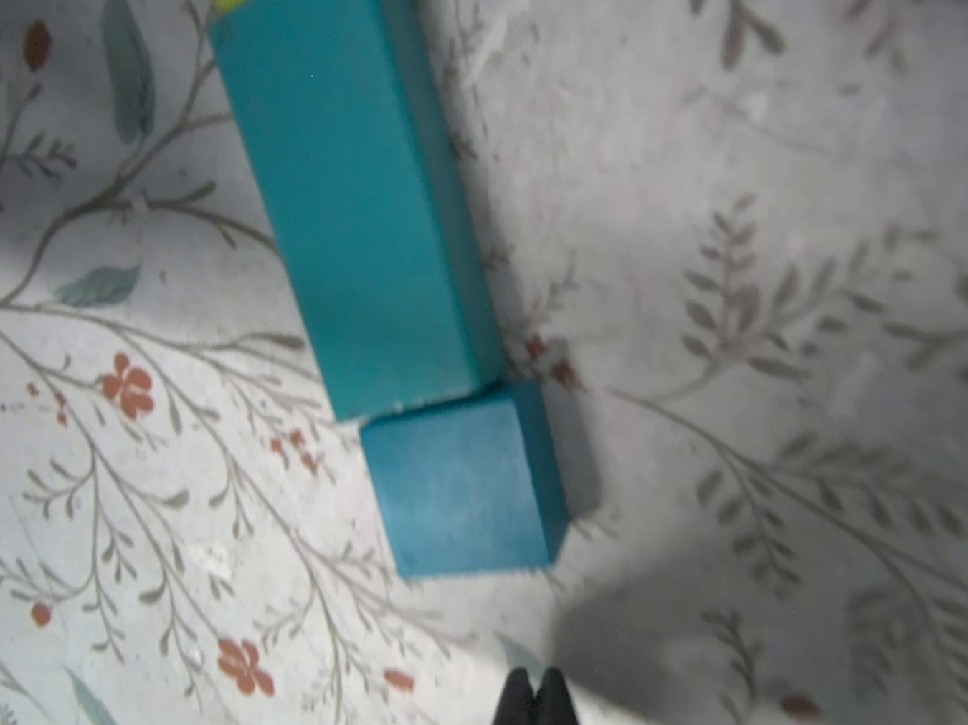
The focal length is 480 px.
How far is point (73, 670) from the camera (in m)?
0.153
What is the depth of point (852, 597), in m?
0.083
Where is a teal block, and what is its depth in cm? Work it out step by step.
Pixel: (325, 66)
Endpoints: (270, 221), (455, 171)
Apparent span = √((455 - 270)² + (221 - 171)²) = 192 px
Actual span ≈ 3.0 cm
Depth = focal length × actual span / apparent span = 480 × 3.0 / 192 = 7.5 cm
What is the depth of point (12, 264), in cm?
11.6
